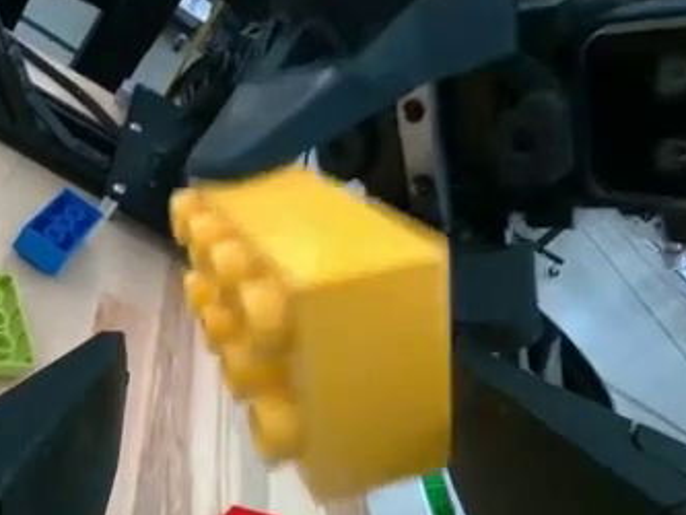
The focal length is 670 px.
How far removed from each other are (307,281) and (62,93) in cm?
55.5

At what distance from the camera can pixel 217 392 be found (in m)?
0.433

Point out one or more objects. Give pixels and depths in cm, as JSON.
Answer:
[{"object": "brick", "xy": [330, 320], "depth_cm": 7.6}]

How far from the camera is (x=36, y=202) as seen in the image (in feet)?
1.423

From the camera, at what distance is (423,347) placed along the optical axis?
0.267 feet

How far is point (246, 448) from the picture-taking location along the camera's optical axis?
1.367ft

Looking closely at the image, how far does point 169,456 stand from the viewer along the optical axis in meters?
0.366

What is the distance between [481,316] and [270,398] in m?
0.099

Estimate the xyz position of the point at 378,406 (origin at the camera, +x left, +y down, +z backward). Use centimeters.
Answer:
(-0.4, 1.8, -8.2)

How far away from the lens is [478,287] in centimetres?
17.0

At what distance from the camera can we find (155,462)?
356 mm

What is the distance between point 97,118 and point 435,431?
544 mm

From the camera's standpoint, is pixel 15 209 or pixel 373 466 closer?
pixel 373 466

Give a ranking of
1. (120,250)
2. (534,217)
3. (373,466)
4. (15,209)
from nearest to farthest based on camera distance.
(373,466)
(534,217)
(15,209)
(120,250)

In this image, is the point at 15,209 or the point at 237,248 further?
the point at 15,209

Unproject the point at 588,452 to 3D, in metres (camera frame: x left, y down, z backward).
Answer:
(-0.024, 0.020, -0.074)

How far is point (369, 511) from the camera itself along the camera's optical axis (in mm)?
458
